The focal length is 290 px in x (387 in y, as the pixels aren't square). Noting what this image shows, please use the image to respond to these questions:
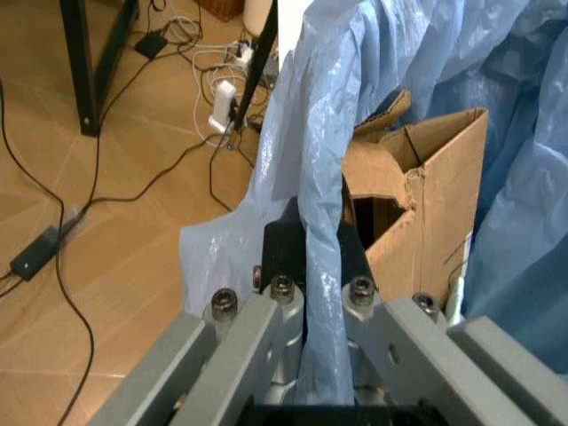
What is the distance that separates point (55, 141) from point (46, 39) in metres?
0.48

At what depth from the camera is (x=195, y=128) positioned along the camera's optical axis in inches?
51.47

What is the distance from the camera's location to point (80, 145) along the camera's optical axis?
1.06 meters

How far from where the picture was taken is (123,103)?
48.39 inches

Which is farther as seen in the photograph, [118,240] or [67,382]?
[118,240]

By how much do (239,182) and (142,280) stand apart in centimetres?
49.6

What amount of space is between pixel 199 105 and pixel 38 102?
0.61 m

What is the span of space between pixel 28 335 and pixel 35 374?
85 millimetres

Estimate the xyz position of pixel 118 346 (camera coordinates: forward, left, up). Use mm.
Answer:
(812, 471, -279)

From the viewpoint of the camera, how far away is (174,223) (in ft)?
3.45

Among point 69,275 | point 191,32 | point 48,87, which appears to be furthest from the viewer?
point 191,32

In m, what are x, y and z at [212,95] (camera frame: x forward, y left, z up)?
(1.450, 0.361, 0.455)

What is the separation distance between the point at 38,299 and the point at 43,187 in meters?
0.31

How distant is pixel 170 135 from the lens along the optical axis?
1237mm

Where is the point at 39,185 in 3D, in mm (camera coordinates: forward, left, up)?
(945, 814, 76)

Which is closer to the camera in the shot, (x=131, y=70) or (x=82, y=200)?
(x=82, y=200)

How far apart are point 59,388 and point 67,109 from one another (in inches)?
31.61

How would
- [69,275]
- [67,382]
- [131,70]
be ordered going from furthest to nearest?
[131,70] → [69,275] → [67,382]

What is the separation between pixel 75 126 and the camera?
1.10 metres

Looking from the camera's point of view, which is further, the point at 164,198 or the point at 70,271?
the point at 164,198

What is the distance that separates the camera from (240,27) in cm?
185.0

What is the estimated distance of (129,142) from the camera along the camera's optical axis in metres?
1.15

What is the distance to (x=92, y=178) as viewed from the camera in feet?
3.35
